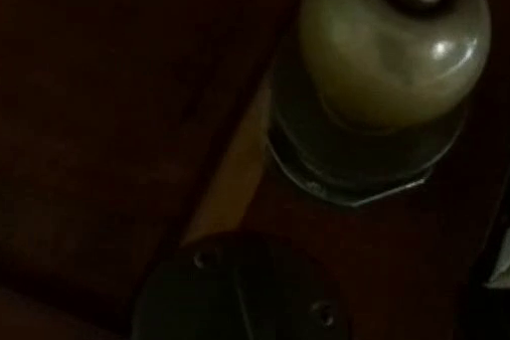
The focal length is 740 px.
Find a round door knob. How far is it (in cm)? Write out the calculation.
Location: (393, 15)
Edges: (301, 50), (487, 10)
Span in the image = sqrt((487 - 301)^2 + (50 - 10)^2) = 190 px
Physical span ≈ 5.0 cm
Depth = focal length * physical span / span in the image = 740 * 5.0 / 190 = 19.5 cm
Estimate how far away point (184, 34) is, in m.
0.273
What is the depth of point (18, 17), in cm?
26.4
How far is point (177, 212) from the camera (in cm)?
25.0
